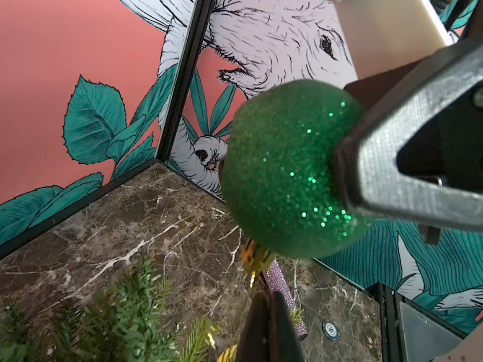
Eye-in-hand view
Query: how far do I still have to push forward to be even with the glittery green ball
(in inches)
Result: 0.3 inches forward.
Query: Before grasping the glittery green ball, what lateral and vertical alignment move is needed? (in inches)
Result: Shift it 0.3 inches right and 2.3 inches up.
